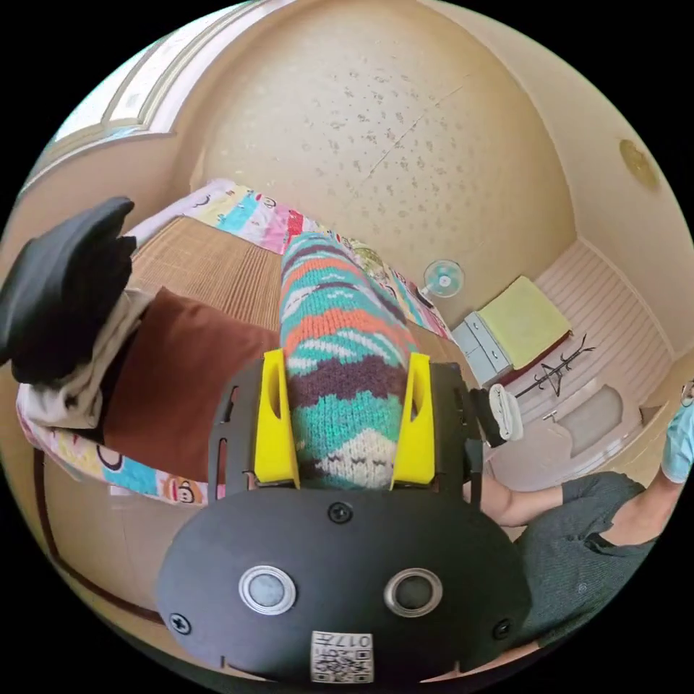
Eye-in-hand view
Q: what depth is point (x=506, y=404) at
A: Roughly 1.139 meters from the viewpoint.
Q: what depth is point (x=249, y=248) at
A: Roughly 0.782 meters from the viewpoint.
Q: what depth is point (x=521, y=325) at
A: Roughly 2.350 meters from the viewpoint.
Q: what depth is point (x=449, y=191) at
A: Roughly 1.477 meters from the viewpoint.
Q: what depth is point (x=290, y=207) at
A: Roughly 1.420 meters from the viewpoint.
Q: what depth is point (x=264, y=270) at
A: Roughly 0.760 meters from the viewpoint.
